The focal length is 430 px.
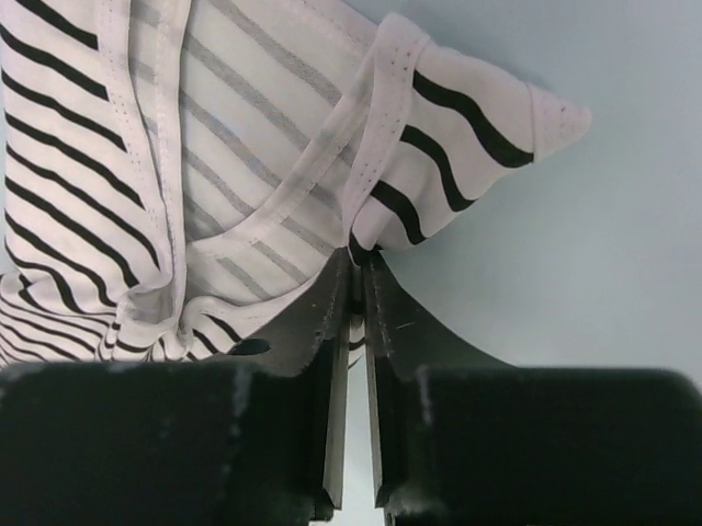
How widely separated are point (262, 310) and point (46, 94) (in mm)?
131

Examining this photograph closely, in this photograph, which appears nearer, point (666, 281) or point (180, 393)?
point (180, 393)

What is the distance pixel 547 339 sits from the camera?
0.140m

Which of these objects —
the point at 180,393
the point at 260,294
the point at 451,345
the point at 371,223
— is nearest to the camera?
the point at 180,393

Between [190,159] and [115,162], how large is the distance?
0.134 feet

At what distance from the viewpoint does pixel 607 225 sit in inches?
4.86

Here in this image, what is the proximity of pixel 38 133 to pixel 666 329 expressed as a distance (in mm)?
261

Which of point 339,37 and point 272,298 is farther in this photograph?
point 272,298

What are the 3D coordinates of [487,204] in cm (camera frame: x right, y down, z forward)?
(4.1, -1.9, 13.4)

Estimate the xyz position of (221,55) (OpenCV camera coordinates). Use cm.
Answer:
(-4.7, -7.4, 14.9)

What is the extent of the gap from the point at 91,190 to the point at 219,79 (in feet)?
0.307

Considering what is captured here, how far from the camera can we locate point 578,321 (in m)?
0.135

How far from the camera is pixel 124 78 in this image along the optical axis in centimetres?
16.3

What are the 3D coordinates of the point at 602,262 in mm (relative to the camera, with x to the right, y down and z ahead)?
(74, -1, 127)

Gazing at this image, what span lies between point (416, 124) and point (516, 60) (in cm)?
3.2

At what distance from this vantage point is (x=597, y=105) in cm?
11.5

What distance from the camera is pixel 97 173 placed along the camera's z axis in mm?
193

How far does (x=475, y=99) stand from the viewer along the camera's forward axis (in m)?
0.119

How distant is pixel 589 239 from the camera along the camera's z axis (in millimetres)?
126

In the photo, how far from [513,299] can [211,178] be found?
0.402 ft

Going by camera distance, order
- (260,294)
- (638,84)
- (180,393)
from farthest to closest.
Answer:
(260,294) > (638,84) > (180,393)

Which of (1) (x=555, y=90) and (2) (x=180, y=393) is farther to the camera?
(1) (x=555, y=90)

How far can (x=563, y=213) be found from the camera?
5.00 inches
